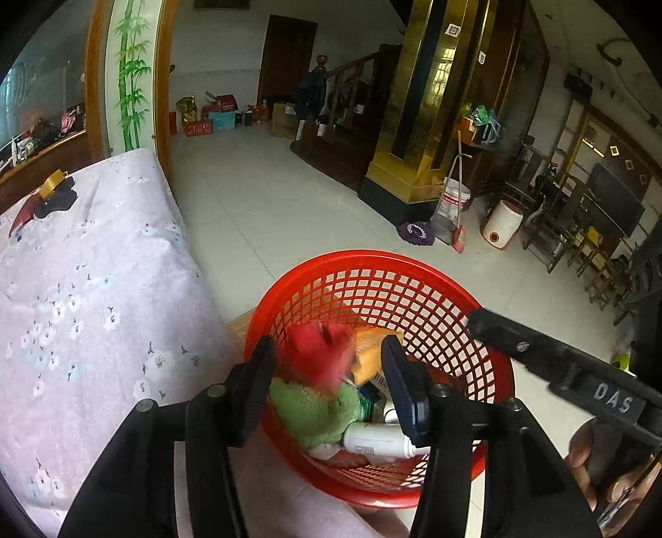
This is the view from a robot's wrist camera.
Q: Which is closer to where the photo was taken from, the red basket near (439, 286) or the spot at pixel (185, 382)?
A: spot at pixel (185, 382)
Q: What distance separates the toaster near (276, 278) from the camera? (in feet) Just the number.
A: No toaster visible.
